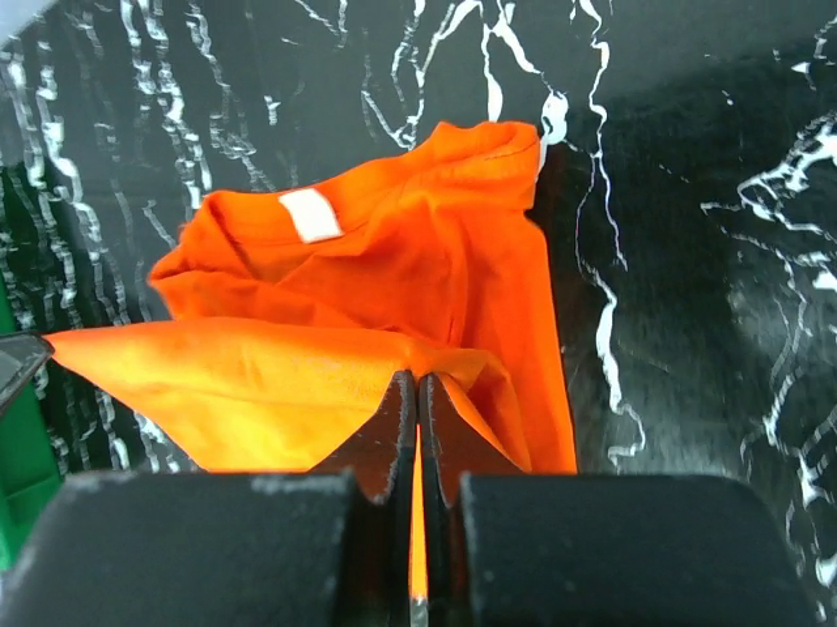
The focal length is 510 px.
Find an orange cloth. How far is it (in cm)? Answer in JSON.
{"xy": [277, 355], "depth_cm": 18.8}
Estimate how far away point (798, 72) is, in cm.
17.5
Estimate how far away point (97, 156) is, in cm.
36.9
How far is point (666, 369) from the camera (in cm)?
21.4
